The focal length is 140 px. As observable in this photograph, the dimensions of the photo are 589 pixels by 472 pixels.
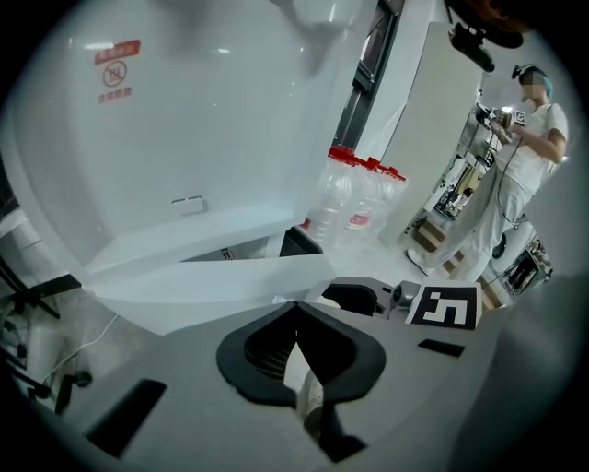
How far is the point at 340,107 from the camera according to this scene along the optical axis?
0.109 meters

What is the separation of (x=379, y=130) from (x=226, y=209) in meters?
1.186

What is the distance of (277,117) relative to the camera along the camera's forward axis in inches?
4.15

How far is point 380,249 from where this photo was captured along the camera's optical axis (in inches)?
36.22

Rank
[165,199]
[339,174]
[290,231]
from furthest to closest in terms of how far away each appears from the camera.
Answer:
[290,231] > [339,174] > [165,199]

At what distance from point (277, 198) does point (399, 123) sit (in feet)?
3.689

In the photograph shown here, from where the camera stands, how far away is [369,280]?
0.588 feet

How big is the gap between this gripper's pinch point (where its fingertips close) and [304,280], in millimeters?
37

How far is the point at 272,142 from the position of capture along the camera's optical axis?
122 millimetres

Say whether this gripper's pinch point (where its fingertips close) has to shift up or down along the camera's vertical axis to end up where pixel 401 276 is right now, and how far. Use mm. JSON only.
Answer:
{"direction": "down", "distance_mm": 236}

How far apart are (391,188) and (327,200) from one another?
1.829 feet

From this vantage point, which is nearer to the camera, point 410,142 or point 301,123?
point 301,123

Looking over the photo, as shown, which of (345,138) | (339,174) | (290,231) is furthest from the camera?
(345,138)

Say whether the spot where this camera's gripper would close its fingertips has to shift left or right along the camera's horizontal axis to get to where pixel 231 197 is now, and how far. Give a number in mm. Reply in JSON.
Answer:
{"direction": "left", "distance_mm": 75}

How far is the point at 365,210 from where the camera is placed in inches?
25.10

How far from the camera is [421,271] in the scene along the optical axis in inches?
34.48

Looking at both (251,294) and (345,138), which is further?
(345,138)

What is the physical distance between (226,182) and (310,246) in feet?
1.362

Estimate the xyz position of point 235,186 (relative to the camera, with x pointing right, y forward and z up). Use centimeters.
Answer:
(-6.1, 13.5, 4.9)

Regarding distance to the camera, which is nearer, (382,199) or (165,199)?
(165,199)

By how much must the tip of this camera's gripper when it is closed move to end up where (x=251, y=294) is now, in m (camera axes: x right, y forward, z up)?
(-0.048, 0.014, -0.005)

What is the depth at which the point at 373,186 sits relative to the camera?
1.904 feet

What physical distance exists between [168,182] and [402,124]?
3.985 ft

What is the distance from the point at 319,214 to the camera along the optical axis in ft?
1.606

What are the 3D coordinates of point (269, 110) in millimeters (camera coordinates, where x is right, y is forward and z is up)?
(-21, 97, 108)

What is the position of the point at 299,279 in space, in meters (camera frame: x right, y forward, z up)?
(0.007, 0.145, -0.050)

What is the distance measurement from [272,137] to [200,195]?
91 millimetres
